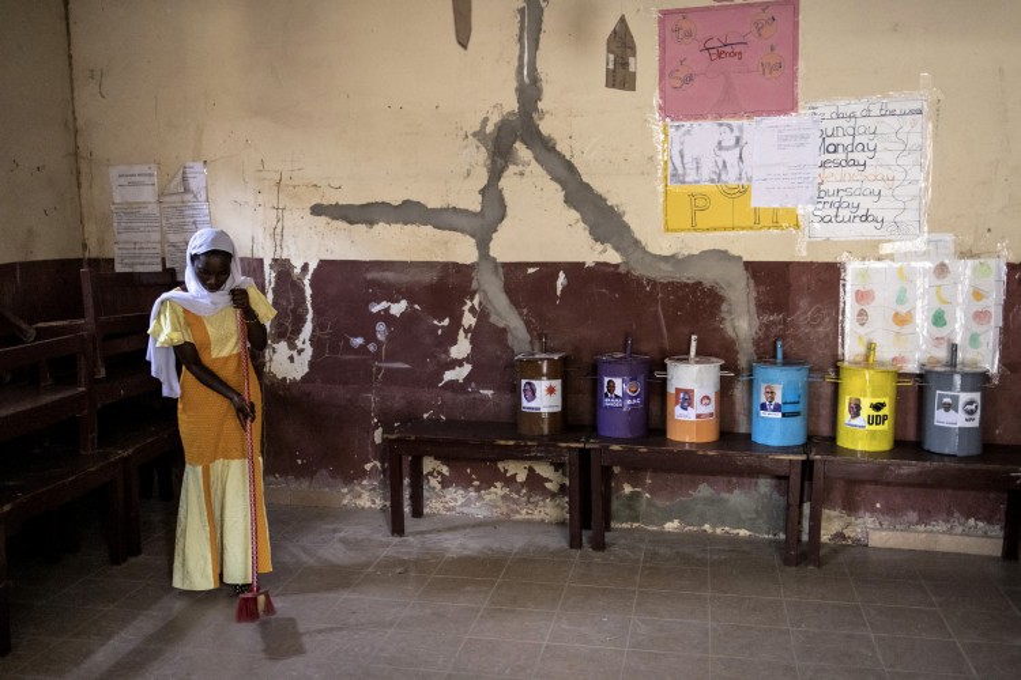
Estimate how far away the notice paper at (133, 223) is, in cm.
530.9
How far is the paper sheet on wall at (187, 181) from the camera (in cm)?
519.9
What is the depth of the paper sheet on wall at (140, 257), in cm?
533.6
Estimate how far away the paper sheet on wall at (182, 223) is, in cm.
524.2
